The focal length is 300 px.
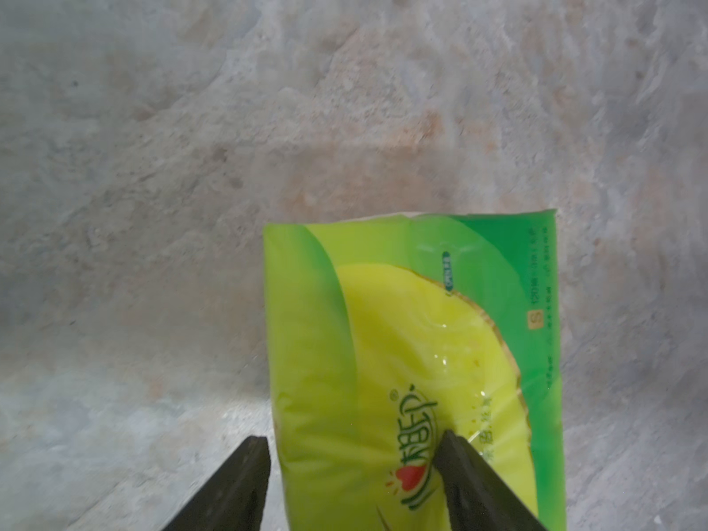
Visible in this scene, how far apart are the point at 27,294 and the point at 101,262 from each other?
0.030 meters

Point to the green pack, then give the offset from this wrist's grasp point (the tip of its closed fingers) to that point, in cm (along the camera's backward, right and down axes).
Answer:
[403, 345], offset (1.0, 1.3, -3.2)

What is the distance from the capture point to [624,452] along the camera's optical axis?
0.168m

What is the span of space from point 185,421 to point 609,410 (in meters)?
0.225

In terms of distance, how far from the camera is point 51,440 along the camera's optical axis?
0.405 ft

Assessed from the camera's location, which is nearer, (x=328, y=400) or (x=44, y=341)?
(x=328, y=400)

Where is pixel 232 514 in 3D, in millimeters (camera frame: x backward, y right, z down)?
(-67, -28, 54)

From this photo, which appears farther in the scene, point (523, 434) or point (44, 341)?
point (44, 341)

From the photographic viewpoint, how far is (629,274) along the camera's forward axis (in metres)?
0.167

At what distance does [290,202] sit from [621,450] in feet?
0.749

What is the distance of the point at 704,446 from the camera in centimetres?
17.7

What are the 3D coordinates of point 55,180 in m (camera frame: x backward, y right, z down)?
(-0.125, -0.122, -0.033)

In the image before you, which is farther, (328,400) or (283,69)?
(283,69)

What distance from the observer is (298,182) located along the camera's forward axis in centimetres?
13.9

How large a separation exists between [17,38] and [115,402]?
0.143m

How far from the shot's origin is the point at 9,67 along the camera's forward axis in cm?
12.2

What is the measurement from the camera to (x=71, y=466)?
12.5 cm

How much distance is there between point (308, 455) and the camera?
8.2 cm
